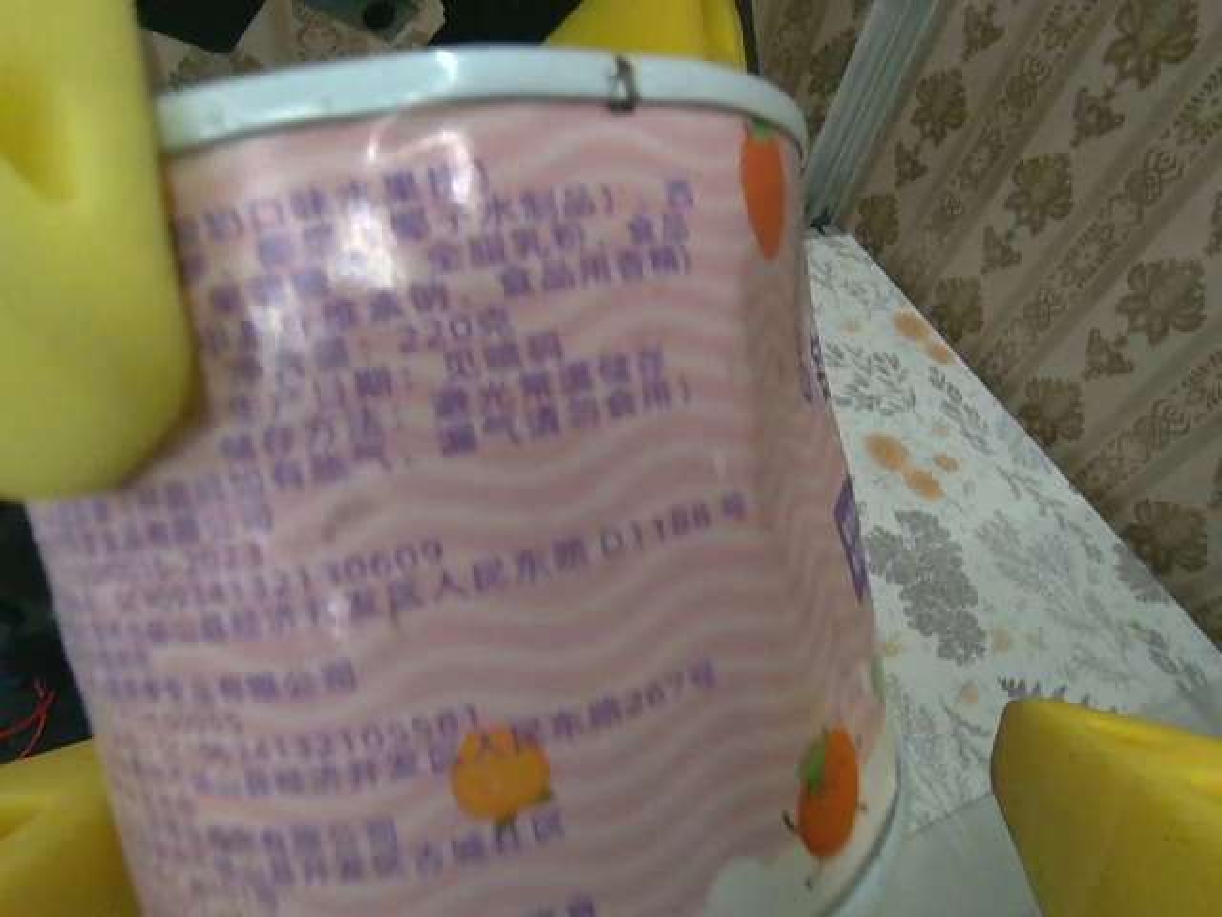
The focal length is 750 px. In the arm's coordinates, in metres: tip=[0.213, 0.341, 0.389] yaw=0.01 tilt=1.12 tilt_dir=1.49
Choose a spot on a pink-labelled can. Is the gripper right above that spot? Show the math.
Pink-labelled can: at (478, 616)
Where the gripper would land: (626, 742)
Offset right in the image ≈ -0.019 m
Offset up in the image ≈ -0.006 m (measured parallel to the ground, though from here the point appears above the landing spot)
Image right, in the arm's axes = (cos(yaw), sin(yaw)) = (cos(0.01), sin(0.01)) = (1.000, 0.010)
Image up, in the arm's axes = (-sin(yaw), cos(yaw)) = (-0.010, 1.000)
Move = offset right × image right + offset up × image up = -0.019 × (1.000, 0.010) + (-0.006) × (-0.010, 1.000) = (-0.019, -0.006) m
New position = tip + move = (0.213, 0.341) + (-0.019, -0.006) = (0.194, 0.335) m
Length of the move = √((-0.019)² + (-0.006)²) = 0.01992 m
Lined up (within 0.02 m)? 0.01992 < 0.02, so yes
